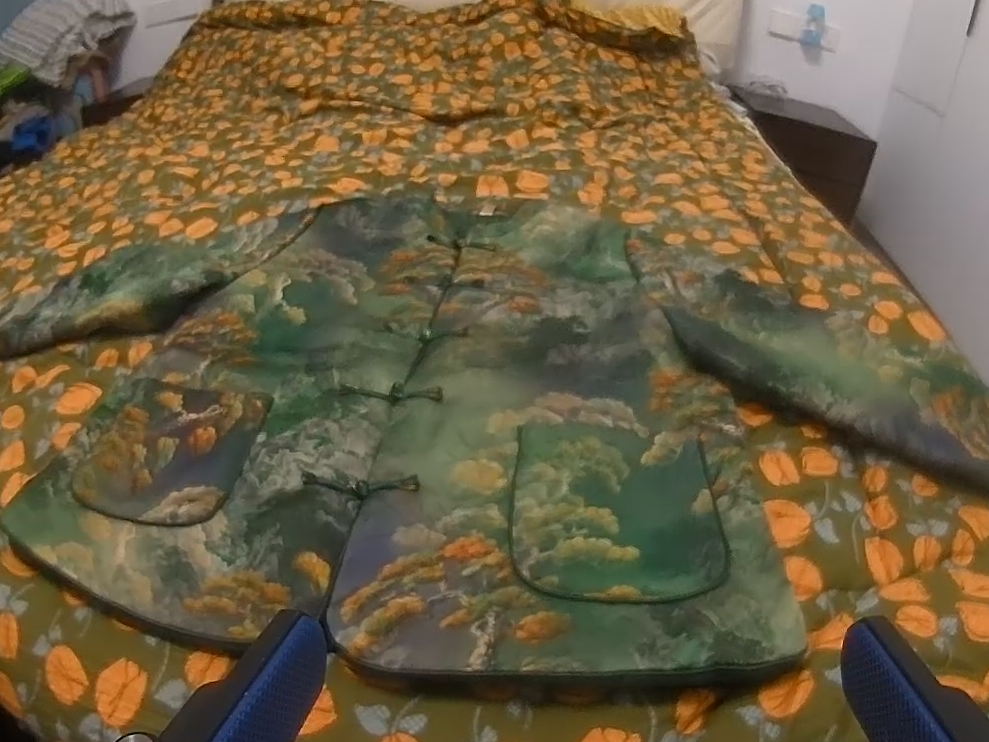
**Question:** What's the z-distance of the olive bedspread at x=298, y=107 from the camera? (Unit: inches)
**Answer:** The camera is 45.3 in from the olive bedspread at x=298, y=107.

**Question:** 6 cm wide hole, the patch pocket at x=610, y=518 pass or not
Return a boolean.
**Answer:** False

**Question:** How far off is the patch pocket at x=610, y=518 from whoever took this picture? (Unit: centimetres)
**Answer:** Approximately 40.3 cm.

